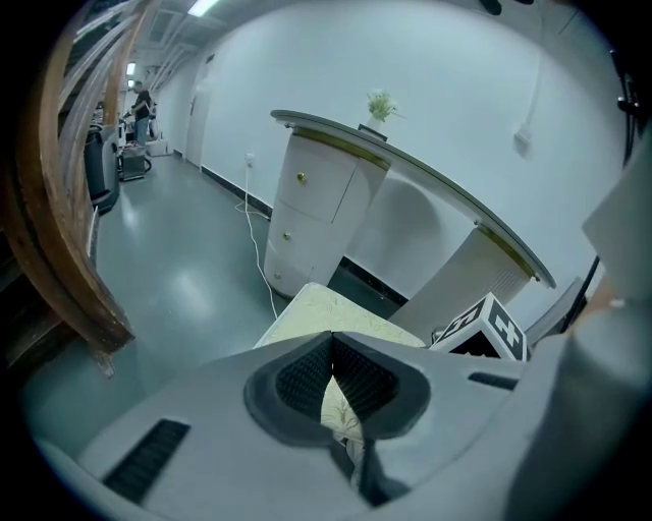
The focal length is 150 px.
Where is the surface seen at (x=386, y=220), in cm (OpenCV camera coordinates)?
(35.3, -22.7, 88.0)

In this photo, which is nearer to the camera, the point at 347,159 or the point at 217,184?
the point at 347,159

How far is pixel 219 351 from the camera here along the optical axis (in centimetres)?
47.8

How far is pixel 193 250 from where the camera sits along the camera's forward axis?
30.17 inches

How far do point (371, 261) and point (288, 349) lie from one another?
0.998 m

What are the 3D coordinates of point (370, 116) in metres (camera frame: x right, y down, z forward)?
(0.204, -0.683, 0.574)

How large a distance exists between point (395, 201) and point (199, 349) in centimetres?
118.3

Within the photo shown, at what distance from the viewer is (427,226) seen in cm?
77.9

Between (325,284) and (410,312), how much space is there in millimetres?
451

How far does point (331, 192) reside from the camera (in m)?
0.450

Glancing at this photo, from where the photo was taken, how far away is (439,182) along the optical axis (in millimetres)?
291

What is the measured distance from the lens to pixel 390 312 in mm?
966

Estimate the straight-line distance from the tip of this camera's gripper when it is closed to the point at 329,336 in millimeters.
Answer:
13

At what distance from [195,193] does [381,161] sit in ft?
5.814

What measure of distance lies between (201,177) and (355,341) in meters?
2.475

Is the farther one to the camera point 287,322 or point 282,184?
point 282,184

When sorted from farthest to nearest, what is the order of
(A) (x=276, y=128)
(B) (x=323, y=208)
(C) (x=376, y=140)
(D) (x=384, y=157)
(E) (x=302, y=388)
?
(A) (x=276, y=128) > (B) (x=323, y=208) > (D) (x=384, y=157) > (C) (x=376, y=140) > (E) (x=302, y=388)

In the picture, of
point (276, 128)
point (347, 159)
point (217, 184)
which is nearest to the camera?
point (347, 159)

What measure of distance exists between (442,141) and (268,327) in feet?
4.130

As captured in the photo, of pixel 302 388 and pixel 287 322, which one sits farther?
pixel 287 322

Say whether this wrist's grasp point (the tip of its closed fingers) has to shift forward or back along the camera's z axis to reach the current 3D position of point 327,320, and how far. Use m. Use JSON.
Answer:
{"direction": "forward", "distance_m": 0.172}

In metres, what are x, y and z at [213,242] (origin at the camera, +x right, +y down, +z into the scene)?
(-0.751, -0.100, 0.875)

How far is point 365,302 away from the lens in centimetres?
95.8

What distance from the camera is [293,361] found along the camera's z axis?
6.5 cm

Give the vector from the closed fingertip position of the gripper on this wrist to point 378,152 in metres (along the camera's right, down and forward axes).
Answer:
(0.110, -0.302, 0.200)

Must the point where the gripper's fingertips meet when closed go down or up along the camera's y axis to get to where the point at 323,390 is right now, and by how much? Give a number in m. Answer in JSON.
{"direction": "down", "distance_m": 0.045}

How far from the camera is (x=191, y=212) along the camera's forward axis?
1013 millimetres
